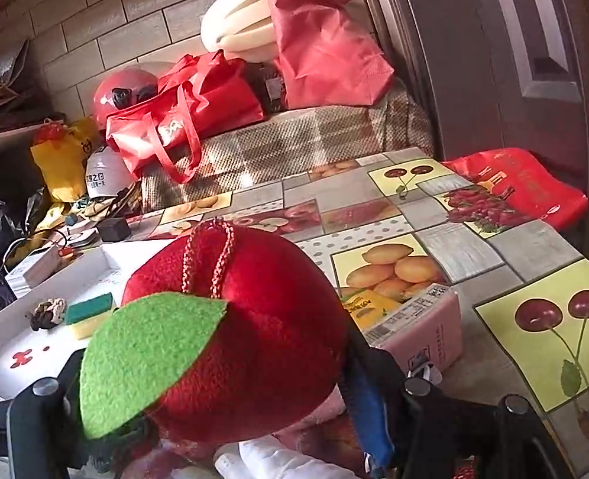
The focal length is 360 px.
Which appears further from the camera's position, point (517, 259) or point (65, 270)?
point (65, 270)

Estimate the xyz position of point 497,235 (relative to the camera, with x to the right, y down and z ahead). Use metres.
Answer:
(0.212, -0.002, 0.336)

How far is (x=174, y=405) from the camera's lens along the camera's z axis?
0.07 m

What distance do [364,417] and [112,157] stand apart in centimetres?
108.8

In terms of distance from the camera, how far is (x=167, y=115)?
2.720ft

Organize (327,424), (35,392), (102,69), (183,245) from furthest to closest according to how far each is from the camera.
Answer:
(102,69), (327,424), (183,245), (35,392)

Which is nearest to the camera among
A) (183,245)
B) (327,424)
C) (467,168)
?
(183,245)

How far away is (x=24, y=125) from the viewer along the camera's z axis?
35.60 inches

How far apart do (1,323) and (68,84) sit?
1.12m

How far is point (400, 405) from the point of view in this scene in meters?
0.08

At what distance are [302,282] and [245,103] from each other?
32.76 inches

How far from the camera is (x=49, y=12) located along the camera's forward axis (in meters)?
0.96

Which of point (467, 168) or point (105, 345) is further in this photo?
point (467, 168)

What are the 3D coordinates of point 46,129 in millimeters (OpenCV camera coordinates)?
(-758, -342, 903)

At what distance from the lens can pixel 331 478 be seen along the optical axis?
0.440 feet

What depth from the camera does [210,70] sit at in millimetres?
788

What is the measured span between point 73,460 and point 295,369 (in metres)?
0.06

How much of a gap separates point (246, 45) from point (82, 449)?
96.2 cm

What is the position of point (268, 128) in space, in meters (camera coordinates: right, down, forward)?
(-0.056, -0.261, 0.829)

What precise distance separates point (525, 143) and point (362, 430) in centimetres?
83.9

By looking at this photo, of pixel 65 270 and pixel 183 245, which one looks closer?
pixel 183 245

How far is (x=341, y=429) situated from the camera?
19.9cm

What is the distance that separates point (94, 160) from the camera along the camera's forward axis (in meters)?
0.99
